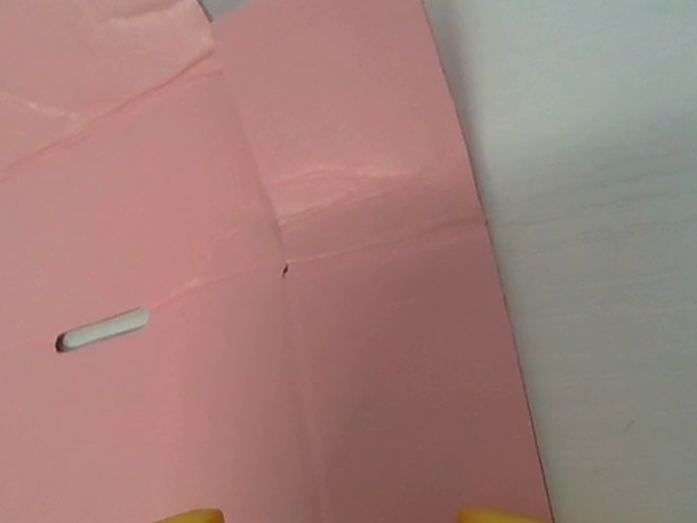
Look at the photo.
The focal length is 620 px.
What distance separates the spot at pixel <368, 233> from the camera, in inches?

4.0 in

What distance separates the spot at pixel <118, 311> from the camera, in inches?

4.9 in

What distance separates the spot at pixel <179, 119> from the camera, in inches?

5.0 in

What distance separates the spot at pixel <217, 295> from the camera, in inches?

4.5 in

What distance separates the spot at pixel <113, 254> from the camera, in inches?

5.0 in

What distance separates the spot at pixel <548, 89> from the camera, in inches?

4.3 in

